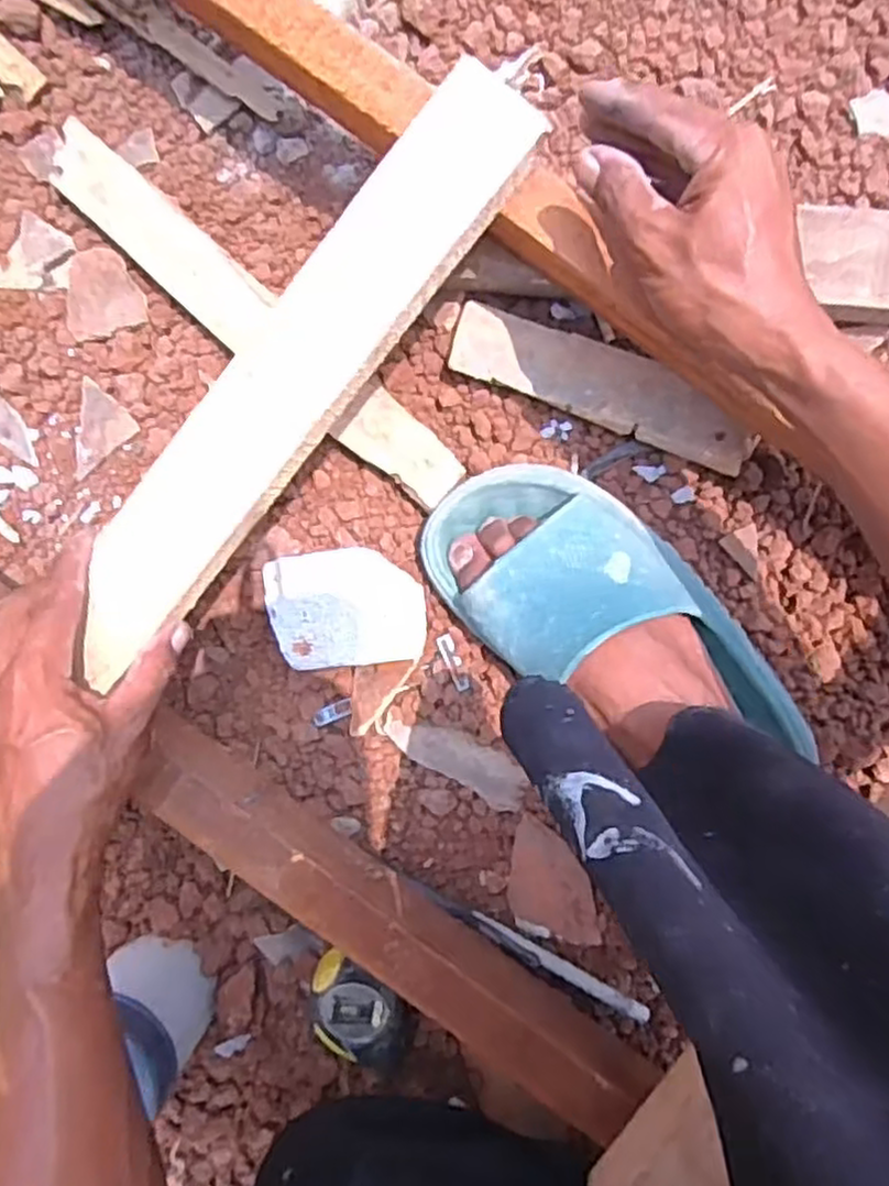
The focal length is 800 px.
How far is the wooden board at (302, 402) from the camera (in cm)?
41.8
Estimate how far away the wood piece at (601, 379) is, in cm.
50.9
